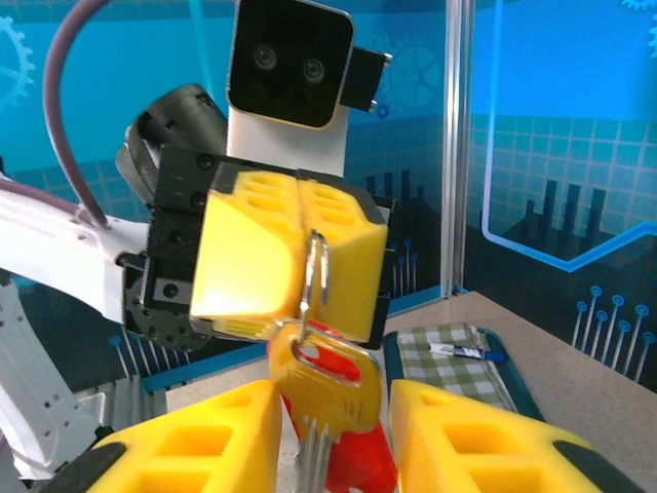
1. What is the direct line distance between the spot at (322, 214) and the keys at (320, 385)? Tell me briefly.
Straight line: 49 mm.
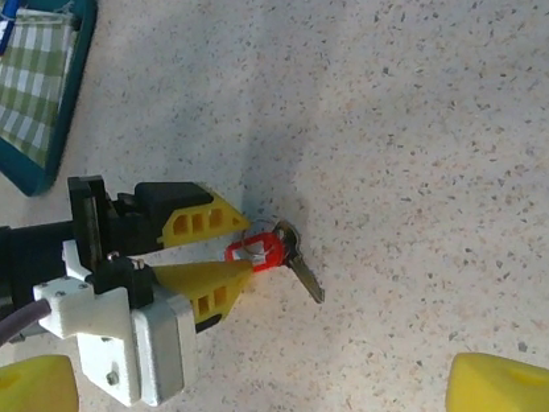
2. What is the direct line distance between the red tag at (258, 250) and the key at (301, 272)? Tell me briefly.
Straight line: 31 mm.
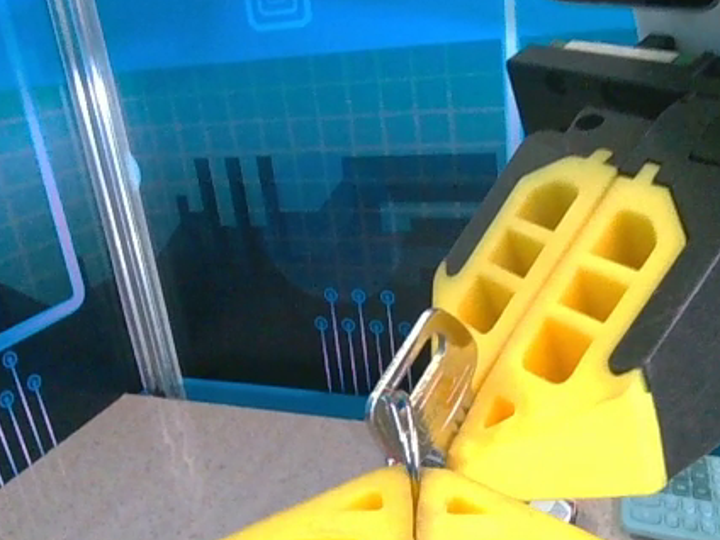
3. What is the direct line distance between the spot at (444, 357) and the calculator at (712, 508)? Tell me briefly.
Straight line: 540 mm.
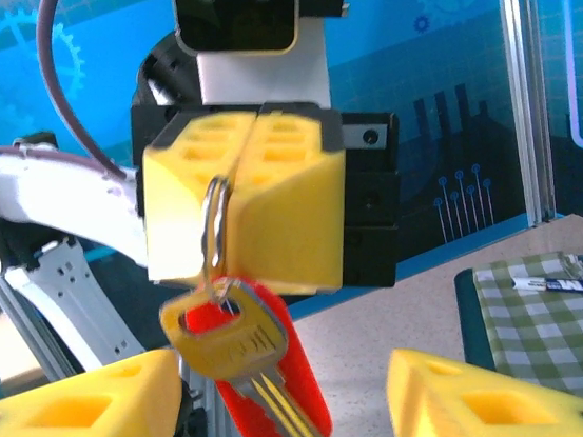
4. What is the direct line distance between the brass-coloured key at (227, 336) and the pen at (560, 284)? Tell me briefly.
Straight line: 685 mm.
